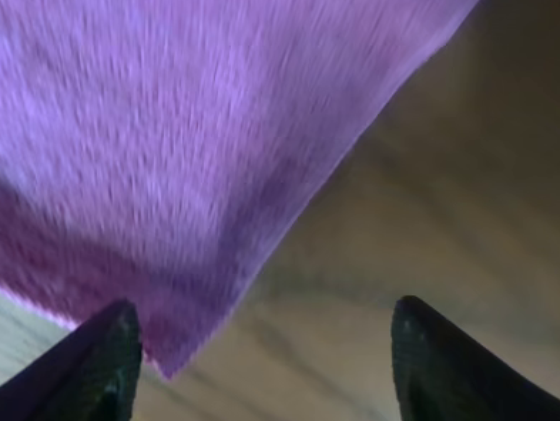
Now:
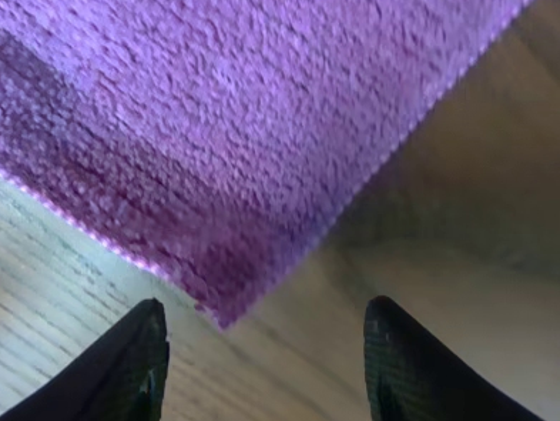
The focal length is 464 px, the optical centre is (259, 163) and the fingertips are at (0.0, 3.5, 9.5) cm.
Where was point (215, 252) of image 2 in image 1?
[156, 320]
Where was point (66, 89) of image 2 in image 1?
[21, 203]
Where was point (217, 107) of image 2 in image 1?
[148, 212]
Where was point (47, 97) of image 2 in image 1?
[5, 210]
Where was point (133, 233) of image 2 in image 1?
[85, 310]
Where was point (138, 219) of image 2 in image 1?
[88, 299]
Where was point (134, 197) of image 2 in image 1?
[84, 283]
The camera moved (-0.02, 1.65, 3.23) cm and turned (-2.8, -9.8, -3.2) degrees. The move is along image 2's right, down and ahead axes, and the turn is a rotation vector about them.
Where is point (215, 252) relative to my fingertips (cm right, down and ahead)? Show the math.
Match in image 1: (156, 320)
Lens distortion: small
With the camera's turn undone = (156, 320) rotated by (2.8, 9.8, 3.2) degrees = (230, 288)
Disparity in y = 288 - 252 = 36 px
Pixels from centre = 288 - 163 = 125 px
Depth = (focal length * move down - pixels from centre * move ahead) / disparity = (464 * 1.65 - 125 * 3.23) / 36 = (765.6 - 403.75) / 36 = 361.85 / 36 = 10.1 cm
Right of the camera = (x - centre x) * depth / focal length = (215 - 259) * 10.1 / 464 = -1.0 cm
Down from the camera = (y - centre y) * depth / focal length = (252 - 163) * 10.1 / 464 = 1.9 cm
From the fingertips = (right, down, depth) - fingertips = (-1.0, 1.9, 10.1) - (0.0, 3.5, 9.5) = (-1.0, -1.6, 0.6) cm
Would closing now pinch that exact spot? maybe
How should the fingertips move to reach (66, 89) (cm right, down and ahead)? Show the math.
Match in image 1: (21, 203)
Lens distortion: small
With the camera's turn undone = (21, 203) rotated by (2.8, 9.8, 3.2) degrees = (113, 168)
Disparity in y = 168 - 89 = 79 px
Pixels from centre = 168 - 163 = 5 px
Depth = (focal length * move down - pixels from centre * move ahead) / disparity = (464 * 1.65 - 5 * 3.23) / 79 = (765.6 - 16.15) / 79 = 749.45 / 79 = 9.5 cm
Right of the camera = (x - centre x) * depth / focal length = (66 - 259) * 9.5 / 464 = -4.0 cm
Down from the camera = (y - centre y) * depth / focal length = (89 - 163) * 9.5 / 464 = -1.5 cm
From the fingertips = (right, down, depth) - fingertips = (-4.0, -1.5, 9.5) - (0.0, 3.5, 9.5) = (-4.0, -5.0, 0.0) cm
Would closing now pinch that exact spot? no
